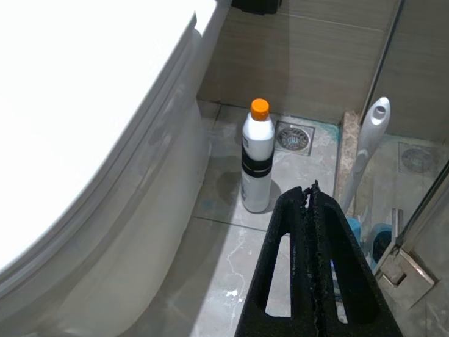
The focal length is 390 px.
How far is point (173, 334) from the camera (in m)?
0.707
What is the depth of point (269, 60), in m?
0.879
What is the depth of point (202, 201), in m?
0.847
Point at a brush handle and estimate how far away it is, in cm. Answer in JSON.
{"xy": [369, 138], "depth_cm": 44.9}
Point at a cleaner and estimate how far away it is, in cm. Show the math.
Position in the image: (257, 159)
Opposite edges: (241, 155), (273, 156)
Size in the image = √((273 - 241)² + (156 - 155)²) = 32 px
Real size ≈ 5.7 cm
Distance from the camera = focal length · real size / size in the image = 390 · 5.7 / 32 = 69.5 cm
